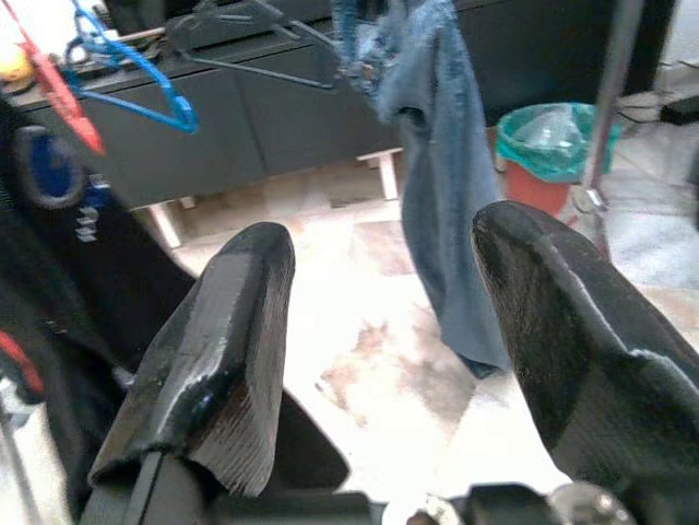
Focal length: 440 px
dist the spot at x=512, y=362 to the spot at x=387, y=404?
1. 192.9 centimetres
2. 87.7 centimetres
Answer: 2
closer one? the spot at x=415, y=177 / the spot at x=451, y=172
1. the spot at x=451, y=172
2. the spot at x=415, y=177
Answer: 1
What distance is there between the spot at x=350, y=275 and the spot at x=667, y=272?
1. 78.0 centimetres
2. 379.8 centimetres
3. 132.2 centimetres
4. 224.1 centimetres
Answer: 1
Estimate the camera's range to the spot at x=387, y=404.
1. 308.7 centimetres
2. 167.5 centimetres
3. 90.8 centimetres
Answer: 3
